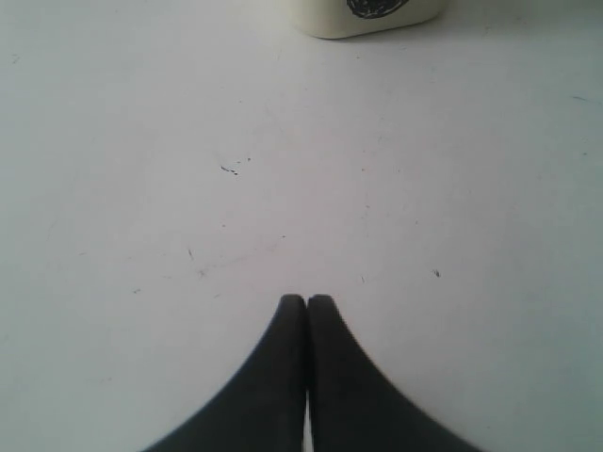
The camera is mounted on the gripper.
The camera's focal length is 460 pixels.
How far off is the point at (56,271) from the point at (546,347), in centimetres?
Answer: 27.7cm
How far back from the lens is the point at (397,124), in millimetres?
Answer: Around 368mm.
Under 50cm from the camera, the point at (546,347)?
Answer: Yes.
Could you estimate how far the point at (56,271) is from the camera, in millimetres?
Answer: The point at (56,271) sits about 283mm away.
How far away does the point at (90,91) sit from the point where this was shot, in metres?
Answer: Around 0.414m.
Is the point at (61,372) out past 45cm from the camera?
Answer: No.
